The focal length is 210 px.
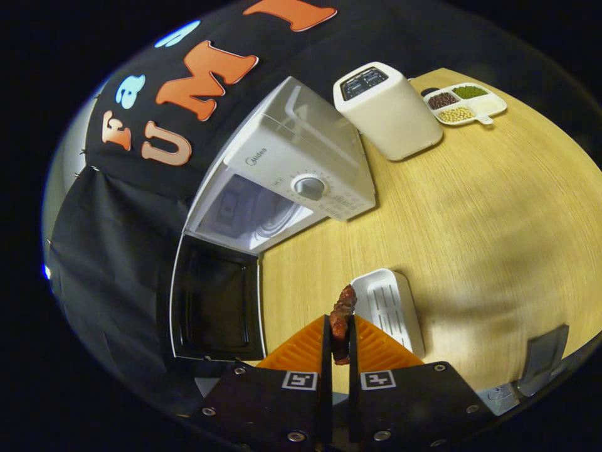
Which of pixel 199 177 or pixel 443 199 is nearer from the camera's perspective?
pixel 443 199

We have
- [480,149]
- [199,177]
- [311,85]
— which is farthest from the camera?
[199,177]

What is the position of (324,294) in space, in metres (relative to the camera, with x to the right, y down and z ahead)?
(0.040, 0.145, 0.360)

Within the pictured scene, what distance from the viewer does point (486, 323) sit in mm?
140

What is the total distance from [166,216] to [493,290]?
1.37m

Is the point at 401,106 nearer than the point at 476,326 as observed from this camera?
No

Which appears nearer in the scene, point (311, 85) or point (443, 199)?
point (443, 199)

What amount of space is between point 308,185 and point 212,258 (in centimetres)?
37.0

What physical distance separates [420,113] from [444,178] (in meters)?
0.12

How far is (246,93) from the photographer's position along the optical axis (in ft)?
1.74

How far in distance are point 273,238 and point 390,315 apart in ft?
1.11

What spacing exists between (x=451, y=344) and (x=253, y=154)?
36.5 centimetres

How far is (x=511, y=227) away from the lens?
0.508ft

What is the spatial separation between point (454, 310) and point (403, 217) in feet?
0.58

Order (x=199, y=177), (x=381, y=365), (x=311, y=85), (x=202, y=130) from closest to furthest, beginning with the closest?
(x=381, y=365)
(x=311, y=85)
(x=202, y=130)
(x=199, y=177)

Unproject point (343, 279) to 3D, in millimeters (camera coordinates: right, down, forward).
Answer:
(72, 106, 341)

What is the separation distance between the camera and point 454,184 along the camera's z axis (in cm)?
23.6

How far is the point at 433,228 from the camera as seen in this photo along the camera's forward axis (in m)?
0.25

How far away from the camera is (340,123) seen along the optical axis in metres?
0.36

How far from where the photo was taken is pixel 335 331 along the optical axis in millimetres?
108

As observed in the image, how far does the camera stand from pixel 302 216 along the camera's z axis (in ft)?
1.39

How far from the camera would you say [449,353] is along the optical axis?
0.521ft

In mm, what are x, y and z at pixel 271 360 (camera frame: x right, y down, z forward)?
(-18, 73, 79)
